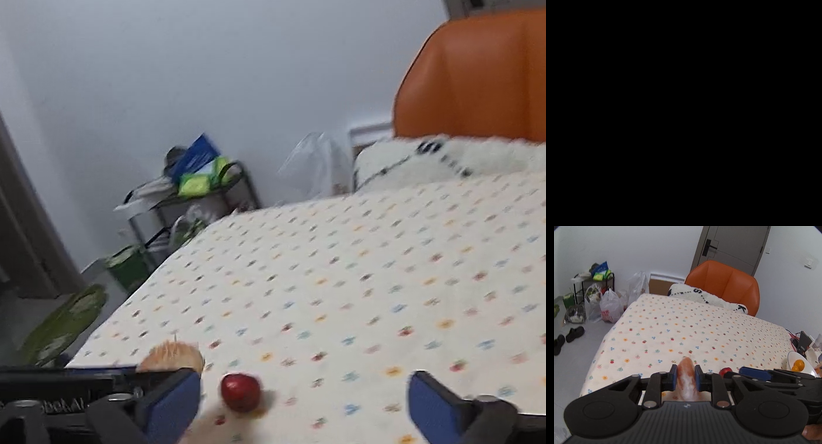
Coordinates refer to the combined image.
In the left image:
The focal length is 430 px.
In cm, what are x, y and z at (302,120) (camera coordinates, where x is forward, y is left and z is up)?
(178.7, -11.7, 42.4)

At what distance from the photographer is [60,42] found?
2.048 meters

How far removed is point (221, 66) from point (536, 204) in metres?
1.672

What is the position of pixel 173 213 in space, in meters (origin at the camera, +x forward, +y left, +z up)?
(2.161, 0.502, 0.045)

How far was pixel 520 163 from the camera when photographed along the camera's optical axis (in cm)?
58.0

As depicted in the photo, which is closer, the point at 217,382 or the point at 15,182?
the point at 217,382

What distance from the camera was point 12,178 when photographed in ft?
7.797

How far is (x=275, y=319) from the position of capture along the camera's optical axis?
319 mm

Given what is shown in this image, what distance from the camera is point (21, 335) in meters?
2.424

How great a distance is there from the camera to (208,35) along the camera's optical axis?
1.753 metres

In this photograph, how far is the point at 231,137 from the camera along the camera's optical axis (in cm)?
195.3

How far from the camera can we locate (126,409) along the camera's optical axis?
87 millimetres

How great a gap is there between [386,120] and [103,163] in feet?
5.132

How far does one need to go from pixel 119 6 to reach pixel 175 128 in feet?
2.266

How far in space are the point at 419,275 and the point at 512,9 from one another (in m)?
1.424

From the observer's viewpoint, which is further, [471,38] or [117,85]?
[117,85]

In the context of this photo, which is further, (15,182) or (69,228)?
(69,228)

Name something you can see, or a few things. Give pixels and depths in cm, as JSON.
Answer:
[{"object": "glossy red cherry", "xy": [241, 392], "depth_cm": 23.2}]
